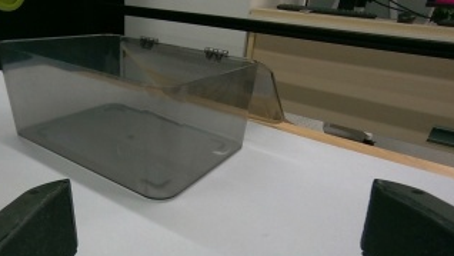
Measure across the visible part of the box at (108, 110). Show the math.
Real size ≈ 25.4 cm
Edges: (8, 92), (242, 135)
Size in pixels = sqrt((242 - 8)^2 + (135 - 92)^2) = 238 px
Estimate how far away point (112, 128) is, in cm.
25.3
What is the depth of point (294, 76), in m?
1.411
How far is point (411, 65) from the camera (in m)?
1.141
